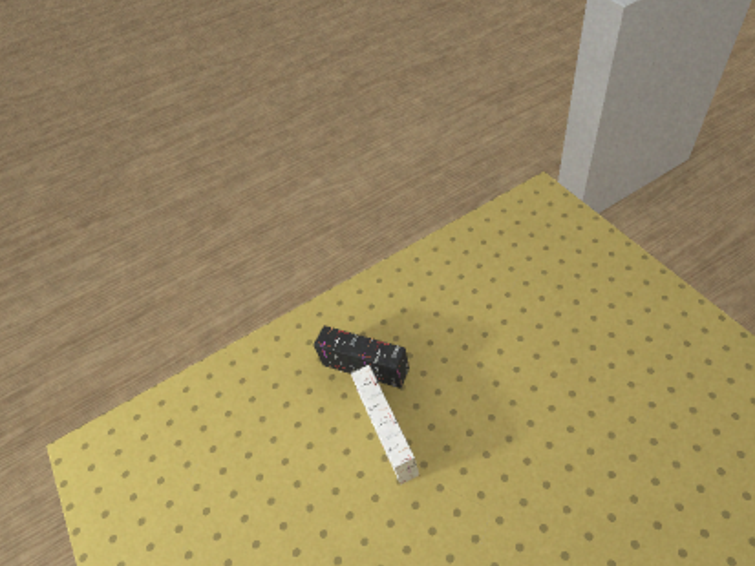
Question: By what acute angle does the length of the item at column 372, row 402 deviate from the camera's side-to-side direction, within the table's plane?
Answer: 67°.

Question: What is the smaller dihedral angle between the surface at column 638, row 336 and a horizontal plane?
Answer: 0°.

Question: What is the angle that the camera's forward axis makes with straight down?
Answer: 39°.

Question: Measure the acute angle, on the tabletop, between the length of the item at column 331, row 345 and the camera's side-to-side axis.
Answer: 23°.

